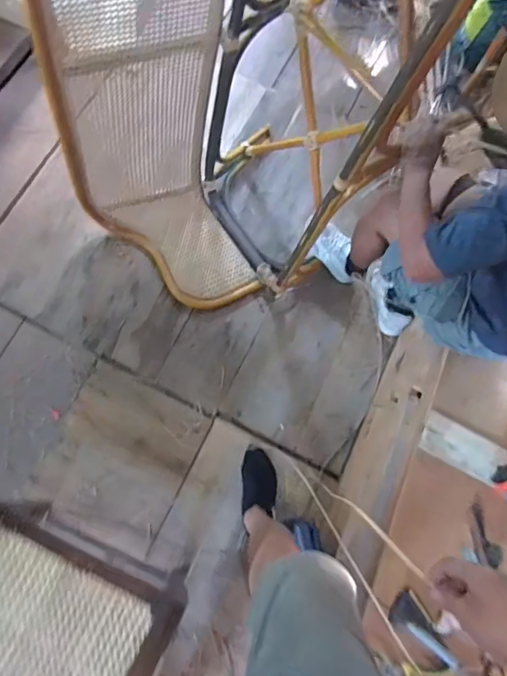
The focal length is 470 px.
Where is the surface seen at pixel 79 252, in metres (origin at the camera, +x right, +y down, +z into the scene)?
(-0.554, -0.272, 1.410)

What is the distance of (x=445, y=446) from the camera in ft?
3.630

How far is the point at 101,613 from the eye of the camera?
79.9cm

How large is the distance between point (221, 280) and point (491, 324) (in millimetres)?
725

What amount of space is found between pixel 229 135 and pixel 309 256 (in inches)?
22.46

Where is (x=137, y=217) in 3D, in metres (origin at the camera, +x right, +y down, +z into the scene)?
(-0.377, -0.386, 1.450)

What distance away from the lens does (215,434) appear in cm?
132.6

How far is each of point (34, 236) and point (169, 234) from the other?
1.446ft

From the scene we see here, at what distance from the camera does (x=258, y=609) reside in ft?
2.315

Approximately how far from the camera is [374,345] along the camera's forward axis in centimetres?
146.6

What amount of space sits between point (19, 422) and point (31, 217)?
26.22 inches

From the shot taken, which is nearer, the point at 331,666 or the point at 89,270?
the point at 331,666

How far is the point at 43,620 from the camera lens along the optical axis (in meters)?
0.783

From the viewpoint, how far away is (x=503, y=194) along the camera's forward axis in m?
0.801

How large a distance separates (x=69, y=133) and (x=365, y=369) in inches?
40.71

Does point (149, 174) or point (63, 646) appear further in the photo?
point (149, 174)

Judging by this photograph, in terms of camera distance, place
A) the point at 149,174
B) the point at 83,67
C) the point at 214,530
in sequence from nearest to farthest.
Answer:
1. the point at 83,67
2. the point at 214,530
3. the point at 149,174

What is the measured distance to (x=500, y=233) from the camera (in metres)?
0.830

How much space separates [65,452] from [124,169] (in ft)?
2.745

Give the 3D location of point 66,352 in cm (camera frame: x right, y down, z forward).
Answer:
(-56.6, 4.3, 134.0)

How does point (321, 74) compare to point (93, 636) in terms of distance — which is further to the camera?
point (321, 74)

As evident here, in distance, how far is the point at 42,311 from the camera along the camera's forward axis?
4.459ft

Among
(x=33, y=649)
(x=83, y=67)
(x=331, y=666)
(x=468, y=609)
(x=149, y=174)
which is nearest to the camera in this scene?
(x=468, y=609)
